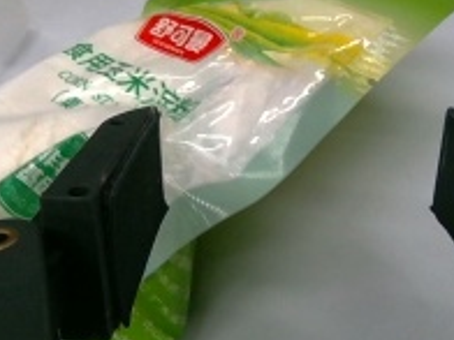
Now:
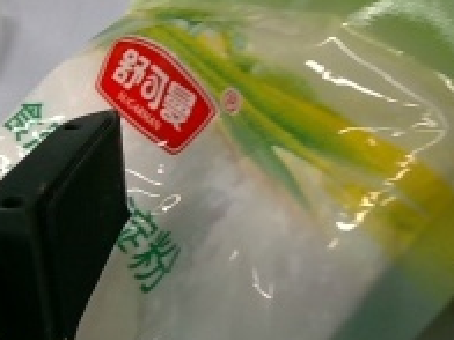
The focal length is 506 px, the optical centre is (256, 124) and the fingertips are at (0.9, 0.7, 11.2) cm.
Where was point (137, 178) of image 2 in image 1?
[166, 77]
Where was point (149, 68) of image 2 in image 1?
[178, 26]
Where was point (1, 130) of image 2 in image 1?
[58, 55]
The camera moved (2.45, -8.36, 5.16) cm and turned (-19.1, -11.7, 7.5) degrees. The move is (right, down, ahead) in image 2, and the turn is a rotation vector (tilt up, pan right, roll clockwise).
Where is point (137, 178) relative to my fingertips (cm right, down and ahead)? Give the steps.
In image 1: (166, 77)
Lens distortion: small
Corrected for the turn = (166, 77) rotated by (19.1, 11.7, -7.5) degrees = (250, -97)
Parallax in y = -97 - 178 = -275 px
Pixels from centre = -97 - 124 = -221 px
Depth = (focal length * move down - pixels from centre * move ahead) / parallax = (506 * (-8.36) - (-221) * 5.16) / (-275) = (-4230.16 - (-1140.36)) / (-275) = -3089.8 / (-275) = 11.2 cm
Right of the camera = (x - centre x) * depth / focal length = (137 - 256) * 11.2 / 506 = -2.6 cm
Down from the camera = (y - centre y) * depth / focal length = (178 - 124) * 11.2 / 506 = 1.2 cm
Offset = (right, down, depth) - fingertips = (-2.6, 1.2, 11.2) - (0.9, 0.7, 11.2) = (-3.5, 0.5, 0.0) cm
Between the fingers? maybe
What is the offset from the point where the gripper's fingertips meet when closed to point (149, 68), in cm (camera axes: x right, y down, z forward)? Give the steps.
In image 1: (178, 26)
Lens distortion: small
Corrected for the turn = (178, 26) rotated by (19.1, 11.7, -7.5) degrees = (254, -160)
Parallax in y = -160 - 68 = -228 px
Pixels from centre = -160 - 124 = -284 px
Depth = (focal length * move down - pixels from centre * move ahead) / parallax = (506 * (-8.36) - (-284) * 5.16) / (-228) = (-4230.16 - (-1465.44)) / (-228) = -2764.72 / (-228) = 12.1 cm
Right of the camera = (x - centre x) * depth / focal length = (149 - 256) * 12.1 / 506 = -2.6 cm
Down from the camera = (y - centre y) * depth / focal length = (68 - 124) * 12.1 / 506 = -1.3 cm
Offset = (right, down, depth) - fingertips = (-2.6, -1.3, 12.1) - (0.9, 0.7, 11.2) = (-3.5, -2.0, 0.9) cm
Between the fingers? maybe
